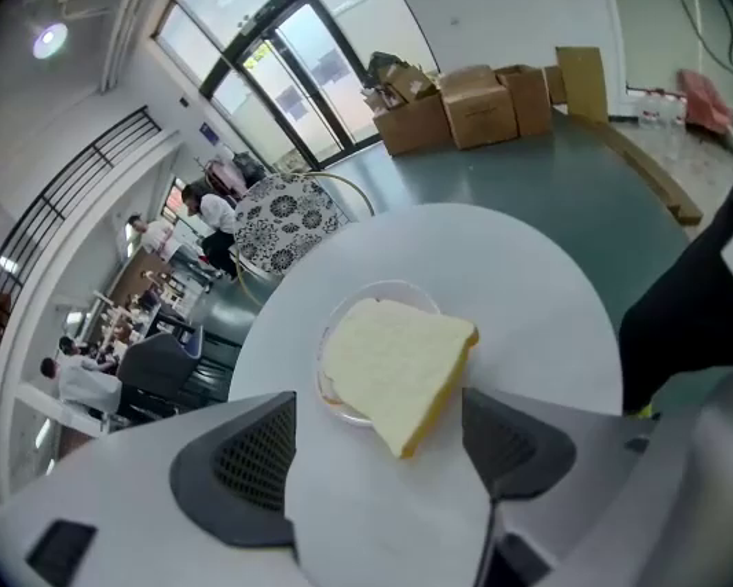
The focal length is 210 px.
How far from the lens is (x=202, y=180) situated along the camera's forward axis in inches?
141.57

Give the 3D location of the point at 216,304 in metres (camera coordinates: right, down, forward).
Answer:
(-2.086, 0.153, 2.561)

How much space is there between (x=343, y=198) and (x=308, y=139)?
1.883 metres

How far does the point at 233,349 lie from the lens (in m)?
1.671

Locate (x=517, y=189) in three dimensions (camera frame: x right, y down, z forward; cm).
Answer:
(96.8, -67.9, 106.4)

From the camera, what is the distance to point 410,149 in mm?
2071

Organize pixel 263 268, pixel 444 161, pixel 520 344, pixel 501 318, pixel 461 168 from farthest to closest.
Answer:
pixel 444 161, pixel 461 168, pixel 263 268, pixel 501 318, pixel 520 344

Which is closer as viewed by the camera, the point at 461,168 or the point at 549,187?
the point at 549,187

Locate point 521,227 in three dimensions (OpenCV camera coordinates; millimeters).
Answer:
(184, -79, 204)

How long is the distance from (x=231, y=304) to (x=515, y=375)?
2.708m

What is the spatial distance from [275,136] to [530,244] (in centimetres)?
430.8

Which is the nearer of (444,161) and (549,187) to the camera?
(549,187)

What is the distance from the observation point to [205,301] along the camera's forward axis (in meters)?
2.996

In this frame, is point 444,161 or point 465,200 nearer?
point 465,200

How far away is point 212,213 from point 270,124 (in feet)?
7.477

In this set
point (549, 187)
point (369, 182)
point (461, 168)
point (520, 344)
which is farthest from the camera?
point (369, 182)

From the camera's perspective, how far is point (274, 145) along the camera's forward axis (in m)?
3.153

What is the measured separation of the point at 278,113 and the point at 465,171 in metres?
3.221

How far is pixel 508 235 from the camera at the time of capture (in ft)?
0.693

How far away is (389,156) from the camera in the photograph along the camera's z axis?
2282mm

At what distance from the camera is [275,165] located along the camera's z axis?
3.542m

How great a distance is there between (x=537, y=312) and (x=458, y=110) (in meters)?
1.993

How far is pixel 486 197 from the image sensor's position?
1.166m
